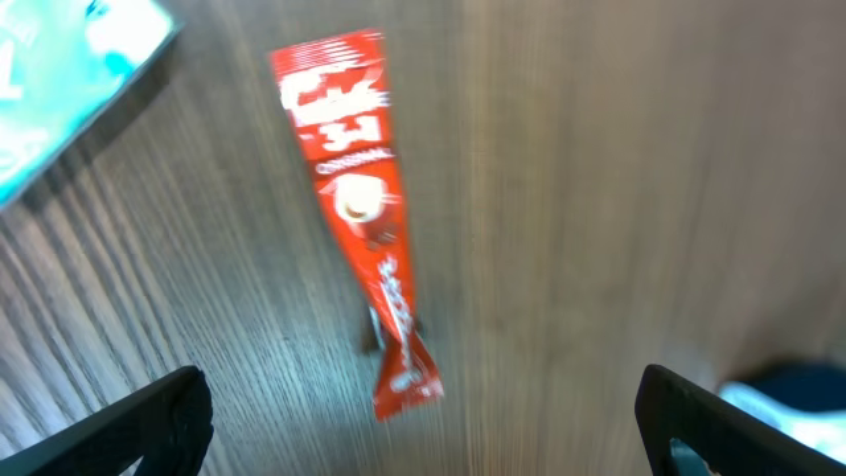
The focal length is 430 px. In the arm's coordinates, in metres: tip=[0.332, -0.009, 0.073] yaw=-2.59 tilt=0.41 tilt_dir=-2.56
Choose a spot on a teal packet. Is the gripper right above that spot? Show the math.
Teal packet: at (66, 79)
Going straight down, the gripper lands at: (334, 237)
Gap right in the picture ≈ -0.062 m
Gap up in the picture ≈ 0.062 m
Picture right, in the arm's axes = (cos(yaw), sin(yaw)) = (cos(-2.59), sin(-2.59)) = (-0.852, -0.524)
Picture up, in the arm's axes = (-sin(yaw), cos(yaw)) = (0.524, -0.852)
Move = gap right × picture right + gap up × picture up = -0.062 × (-0.852, -0.524) + 0.062 × (0.524, -0.852) = (0.085, -0.020) m
Goal = tip + move = (0.332, -0.009) + (0.085, -0.020) = (0.417, -0.029) m
Length of the move = √(0.085² + (-0.020)²) = 0.087 m
Lined up (within 0.02 m)? 0.087 ≥ 0.02, so no
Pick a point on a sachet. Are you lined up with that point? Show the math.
Sachet: at (364, 198)
Going straight down, the gripper lands at: (334, 237)
Gap right in the picture ≈ 0.013 m
Gap up in the picture ≈ 0.015 m
Picture right, in the arm's axes = (cos(yaw), sin(yaw)) = (cos(-2.59), sin(-2.59)) = (-0.852, -0.524)
Picture up, in the arm's axes = (-sin(yaw), cos(yaw)) = (0.524, -0.852)
Move = gap right × picture right + gap up × picture up = 0.013 × (-0.852, -0.524) + 0.015 × (0.524, -0.852) = (-0.003, -0.020) m
Goal = tip + move = (0.332, -0.009) + (-0.003, -0.020) = (0.329, -0.029) m
Length of the move = √((-0.003)² + (-0.020)²) = 0.02022 m
Lined up (within 0.02 m)? 0.02022 ≥ 0.02, so no
